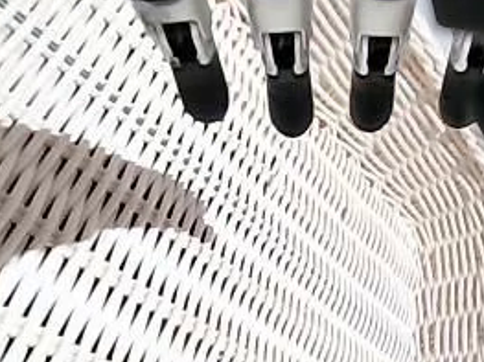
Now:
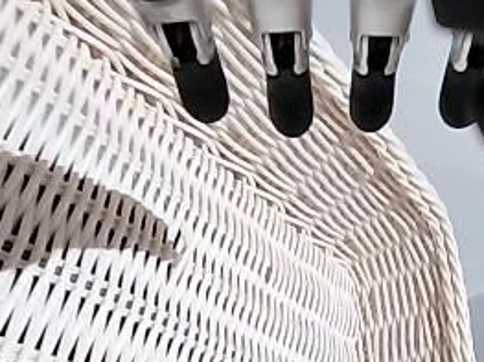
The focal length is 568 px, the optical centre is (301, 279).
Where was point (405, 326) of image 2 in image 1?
[465, 282]
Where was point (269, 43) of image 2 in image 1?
on the gripper
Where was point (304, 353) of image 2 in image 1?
[371, 290]
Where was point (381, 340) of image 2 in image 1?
[441, 295]
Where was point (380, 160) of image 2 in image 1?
hidden
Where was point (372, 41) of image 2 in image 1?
on the gripper
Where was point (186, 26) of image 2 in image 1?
on the gripper
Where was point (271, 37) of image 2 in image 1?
on the gripper
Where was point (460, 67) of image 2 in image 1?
on the gripper
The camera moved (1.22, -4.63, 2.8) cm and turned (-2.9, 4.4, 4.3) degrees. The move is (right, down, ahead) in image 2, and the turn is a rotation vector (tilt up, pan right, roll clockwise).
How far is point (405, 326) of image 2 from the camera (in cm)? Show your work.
Match in image 1: (465, 282)
Lens distortion: small
With the camera's turn undone = (465, 282) rotated by (2.9, -4.4, -4.3) degrees = (418, 243)
Shift in y = 243 - 326 = -83 px
Pixels from centre = 243 - 279 = -36 px
Depth = (focal length · move down - pixels from centre · move ahead) / shift = (568 · (-4.63) - (-36) · 2.8) / (-83) = (-2629.84 - (-100.8)) / (-83) = -2529.04 / (-83) = 30.5 cm
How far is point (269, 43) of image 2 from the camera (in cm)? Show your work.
Match in image 1: it moves with the camera, so can't triangulate
Estimated depth ≈ 12.8 cm
